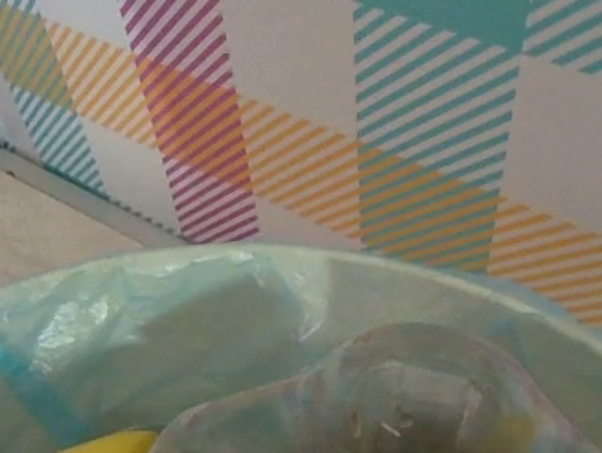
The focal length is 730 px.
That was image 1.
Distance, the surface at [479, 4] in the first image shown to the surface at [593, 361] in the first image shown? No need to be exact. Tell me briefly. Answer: About 19 centimetres.
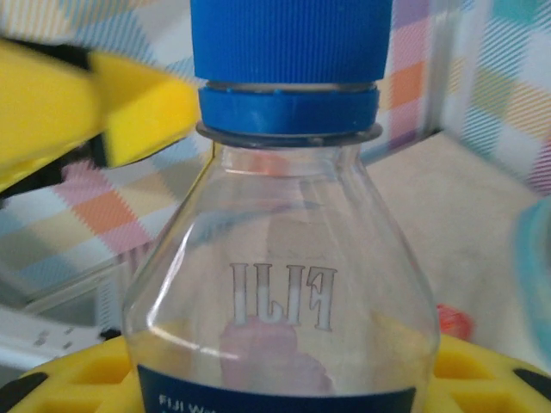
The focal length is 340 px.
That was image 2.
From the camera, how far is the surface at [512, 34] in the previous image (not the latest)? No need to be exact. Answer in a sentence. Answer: It's 30 centimetres away.
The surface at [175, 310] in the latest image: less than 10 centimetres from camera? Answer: yes
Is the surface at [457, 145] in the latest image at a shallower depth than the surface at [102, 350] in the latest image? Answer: no
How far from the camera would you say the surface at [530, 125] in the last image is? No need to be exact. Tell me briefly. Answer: 61 centimetres from the camera.
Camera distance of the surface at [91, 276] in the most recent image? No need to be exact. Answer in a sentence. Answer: Its depth is about 72 centimetres.
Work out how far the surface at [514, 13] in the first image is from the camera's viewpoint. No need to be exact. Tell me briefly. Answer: 29 centimetres or so.
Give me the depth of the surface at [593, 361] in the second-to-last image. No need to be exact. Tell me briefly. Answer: Around 16 centimetres.
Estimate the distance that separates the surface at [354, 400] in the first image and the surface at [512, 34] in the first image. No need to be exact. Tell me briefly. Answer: ~25 centimetres
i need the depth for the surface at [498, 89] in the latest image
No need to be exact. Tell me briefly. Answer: 64 centimetres.
